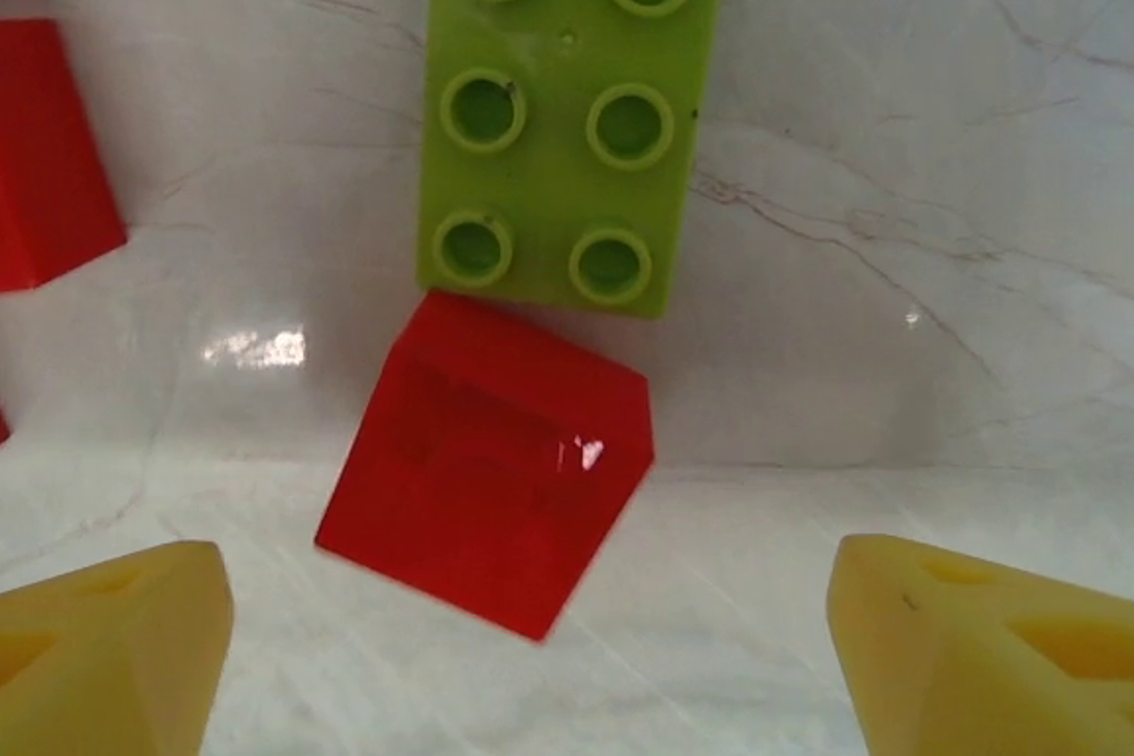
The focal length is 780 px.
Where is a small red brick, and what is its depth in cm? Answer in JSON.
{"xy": [485, 471], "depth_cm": 8.9}
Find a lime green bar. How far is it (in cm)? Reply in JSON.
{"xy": [573, 48], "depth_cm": 8.4}
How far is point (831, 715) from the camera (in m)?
0.126
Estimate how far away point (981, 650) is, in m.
0.064
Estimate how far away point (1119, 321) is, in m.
0.098
